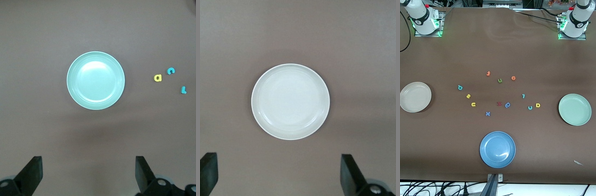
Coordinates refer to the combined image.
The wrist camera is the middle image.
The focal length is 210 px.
the empty beige plate at (289, 101) depth along approach from the gripper tips: 38 cm
